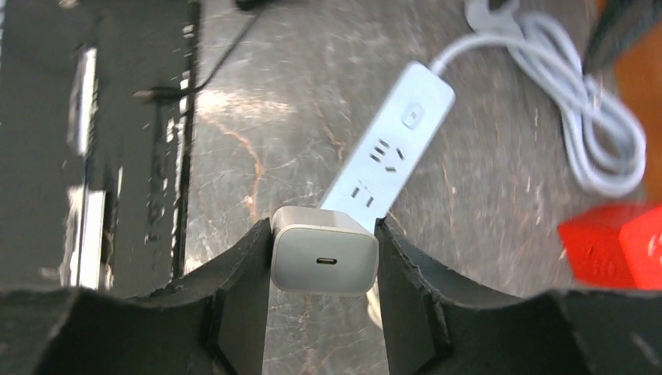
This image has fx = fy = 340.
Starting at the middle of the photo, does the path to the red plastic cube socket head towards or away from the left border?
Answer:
Away from
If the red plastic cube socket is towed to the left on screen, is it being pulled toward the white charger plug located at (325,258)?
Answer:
Yes
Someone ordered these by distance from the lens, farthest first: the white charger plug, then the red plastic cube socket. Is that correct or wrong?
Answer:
Wrong
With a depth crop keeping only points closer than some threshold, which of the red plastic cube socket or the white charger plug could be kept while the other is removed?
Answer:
The white charger plug
